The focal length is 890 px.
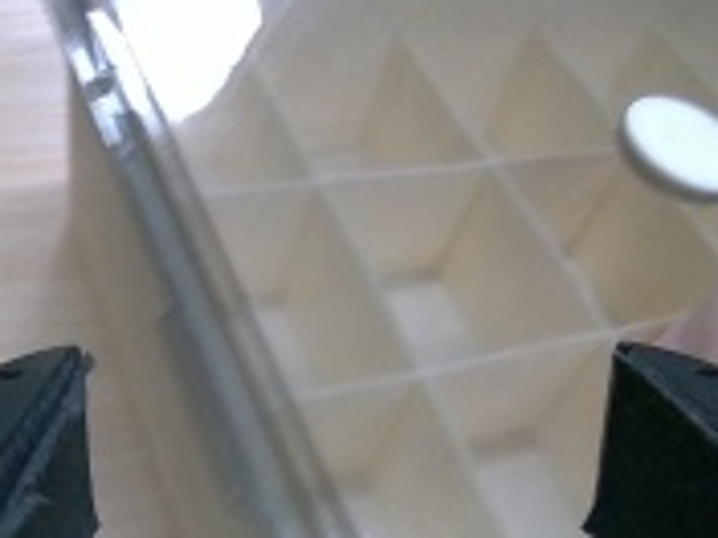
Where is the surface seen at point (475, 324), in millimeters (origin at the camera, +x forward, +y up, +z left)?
(285, -18, -36)

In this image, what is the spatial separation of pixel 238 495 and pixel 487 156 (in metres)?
0.158

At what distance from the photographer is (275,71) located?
28.9 centimetres

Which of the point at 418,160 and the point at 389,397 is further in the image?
the point at 418,160

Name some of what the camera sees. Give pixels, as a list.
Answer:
- box (377,271)

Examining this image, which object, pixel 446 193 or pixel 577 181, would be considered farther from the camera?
pixel 577 181

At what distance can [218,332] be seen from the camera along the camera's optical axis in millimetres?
156

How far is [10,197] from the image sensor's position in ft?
0.887

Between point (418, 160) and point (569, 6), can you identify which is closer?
point (418, 160)

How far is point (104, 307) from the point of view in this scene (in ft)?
0.823

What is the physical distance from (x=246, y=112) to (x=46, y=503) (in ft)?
0.663

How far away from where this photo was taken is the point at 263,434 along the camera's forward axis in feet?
0.481

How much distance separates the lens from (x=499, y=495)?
0.250 m

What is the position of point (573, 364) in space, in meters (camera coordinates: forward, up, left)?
(0.240, -0.026, -0.056)

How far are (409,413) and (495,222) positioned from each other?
80 millimetres

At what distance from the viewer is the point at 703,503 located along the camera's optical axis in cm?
8.3

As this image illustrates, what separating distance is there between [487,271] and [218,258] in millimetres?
129

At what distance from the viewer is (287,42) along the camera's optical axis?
0.285 m
